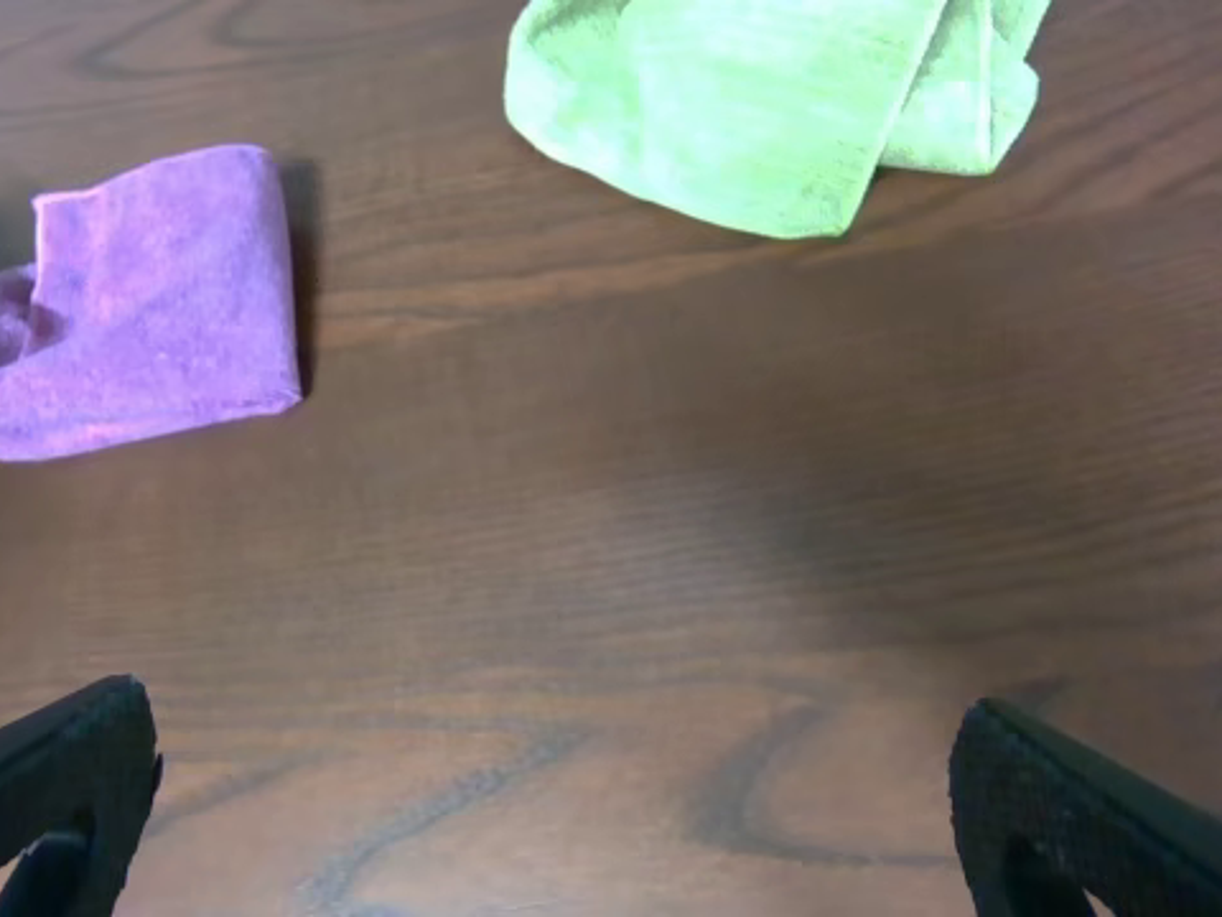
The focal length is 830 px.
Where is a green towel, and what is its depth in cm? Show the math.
Location: (737, 105)
Edges: (510, 118), (1027, 118)
Apparent size = 1027 − 510 = 517 px
Physical size ≈ 22.5 cm
Distance from the camera = focal length × physical size / apparent size = 830 × 22.5 / 517 = 36.1 cm
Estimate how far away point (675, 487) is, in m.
0.321
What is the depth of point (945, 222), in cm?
34.5
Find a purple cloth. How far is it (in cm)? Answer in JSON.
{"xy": [141, 347], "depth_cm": 36.1}
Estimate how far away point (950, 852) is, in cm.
25.5
